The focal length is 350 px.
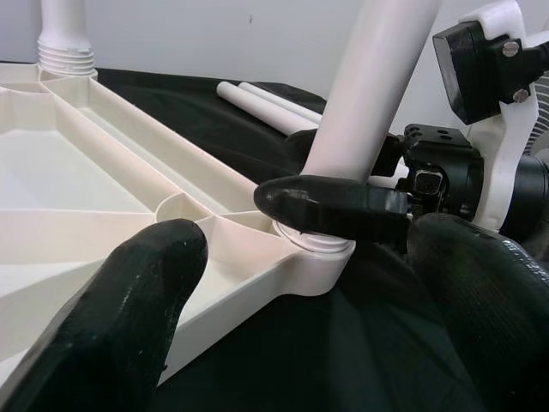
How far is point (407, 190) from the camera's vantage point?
0.587 feet

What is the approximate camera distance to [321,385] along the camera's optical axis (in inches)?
6.69

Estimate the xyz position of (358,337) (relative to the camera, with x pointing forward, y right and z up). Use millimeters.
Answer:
(199, 46, -75)

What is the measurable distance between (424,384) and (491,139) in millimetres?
127

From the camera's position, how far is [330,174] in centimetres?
18.2

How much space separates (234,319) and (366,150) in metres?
0.105

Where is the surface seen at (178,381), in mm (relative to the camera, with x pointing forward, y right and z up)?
(154, -44, -77)

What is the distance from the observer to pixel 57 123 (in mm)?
291

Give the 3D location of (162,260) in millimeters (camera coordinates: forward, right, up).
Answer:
(74, -25, -11)

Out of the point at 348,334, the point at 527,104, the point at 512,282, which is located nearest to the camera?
the point at 512,282

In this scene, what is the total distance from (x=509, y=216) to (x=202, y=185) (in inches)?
7.63

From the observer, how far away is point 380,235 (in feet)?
0.534

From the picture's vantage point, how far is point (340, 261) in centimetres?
19.8

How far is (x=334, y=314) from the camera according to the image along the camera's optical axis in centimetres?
21.0

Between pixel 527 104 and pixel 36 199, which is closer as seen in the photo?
pixel 527 104

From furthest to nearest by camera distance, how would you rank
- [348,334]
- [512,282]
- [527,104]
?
[348,334] > [527,104] > [512,282]

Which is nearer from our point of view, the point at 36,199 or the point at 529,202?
the point at 529,202

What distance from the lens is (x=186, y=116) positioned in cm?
49.1

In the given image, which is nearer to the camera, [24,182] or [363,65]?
[363,65]

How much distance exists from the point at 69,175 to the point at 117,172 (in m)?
0.034

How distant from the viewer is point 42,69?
37.7 centimetres

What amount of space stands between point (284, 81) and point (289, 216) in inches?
24.05

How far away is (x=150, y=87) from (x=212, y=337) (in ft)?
1.541
